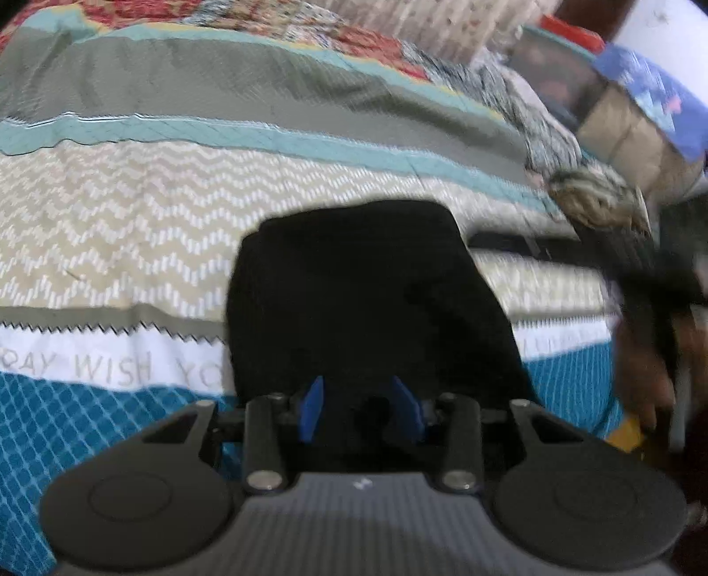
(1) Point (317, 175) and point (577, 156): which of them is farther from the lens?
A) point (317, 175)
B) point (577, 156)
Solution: B)
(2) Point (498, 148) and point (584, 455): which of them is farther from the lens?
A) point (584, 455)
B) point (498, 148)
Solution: B)
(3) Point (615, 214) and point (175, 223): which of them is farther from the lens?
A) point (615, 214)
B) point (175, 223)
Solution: A)
